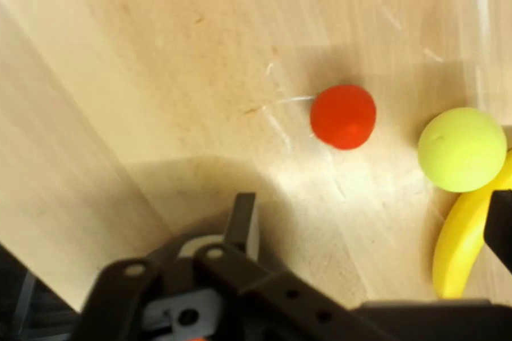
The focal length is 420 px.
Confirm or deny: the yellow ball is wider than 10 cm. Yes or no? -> No.
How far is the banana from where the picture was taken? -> 36 cm.
